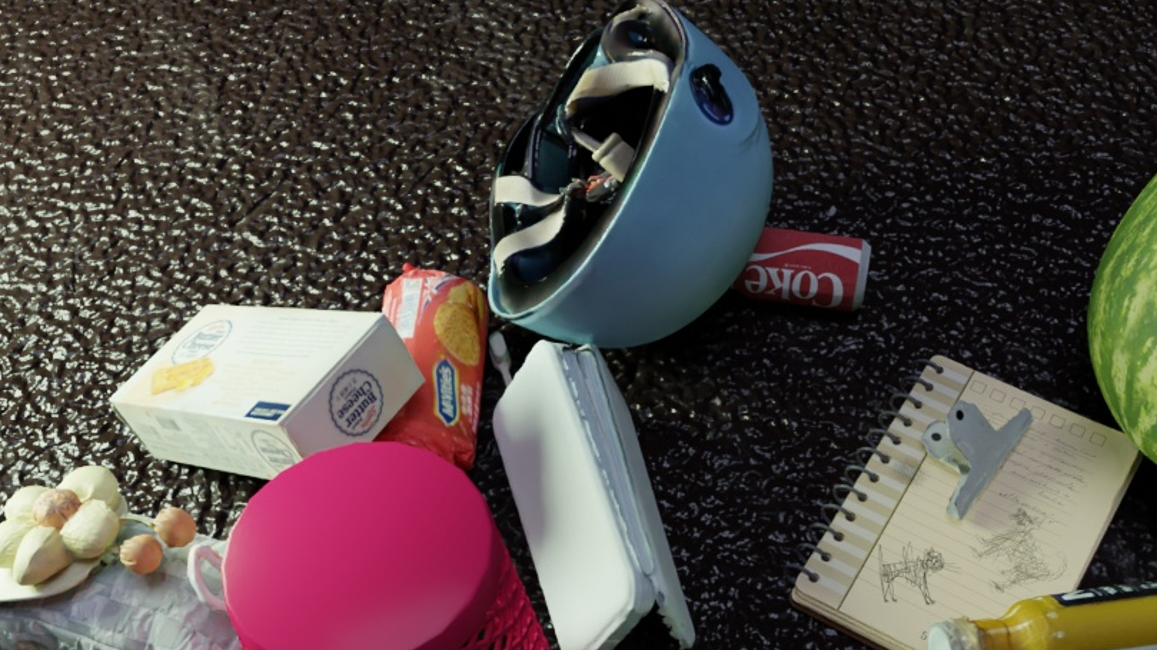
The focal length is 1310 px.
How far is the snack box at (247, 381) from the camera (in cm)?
86.2
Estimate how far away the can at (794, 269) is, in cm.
96.6
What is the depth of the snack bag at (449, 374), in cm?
90.9
